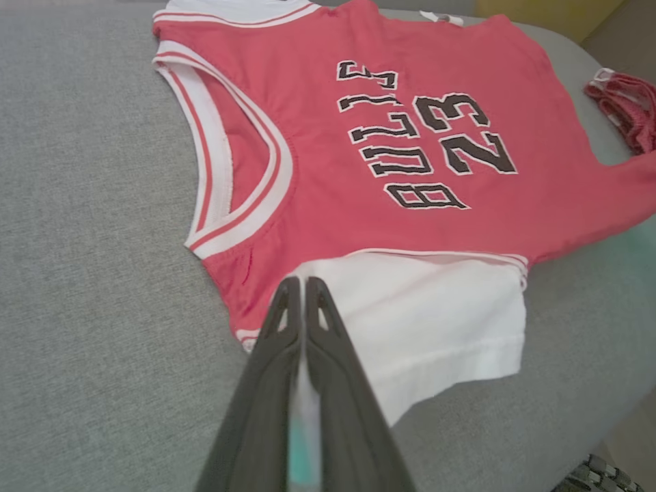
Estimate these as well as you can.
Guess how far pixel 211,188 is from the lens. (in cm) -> 20.0
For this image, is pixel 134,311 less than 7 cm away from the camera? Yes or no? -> no
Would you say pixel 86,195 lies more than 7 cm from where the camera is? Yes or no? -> yes
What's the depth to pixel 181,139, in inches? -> 8.4
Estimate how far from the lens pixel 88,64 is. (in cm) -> 22.5
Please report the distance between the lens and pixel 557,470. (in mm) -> 220
